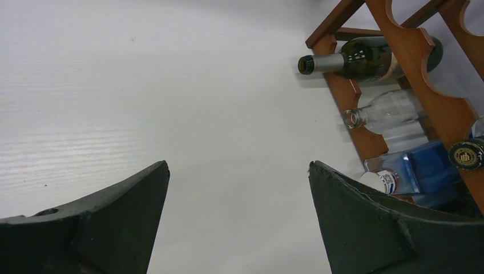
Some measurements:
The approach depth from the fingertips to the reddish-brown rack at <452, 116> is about 10.9 cm.
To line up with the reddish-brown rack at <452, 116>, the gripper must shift right.
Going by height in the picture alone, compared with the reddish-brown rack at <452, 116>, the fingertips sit lower.
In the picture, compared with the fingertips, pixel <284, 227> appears lower.
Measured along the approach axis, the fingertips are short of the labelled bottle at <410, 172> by 6.8 cm.
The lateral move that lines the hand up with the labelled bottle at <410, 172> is 20.1 cm right.
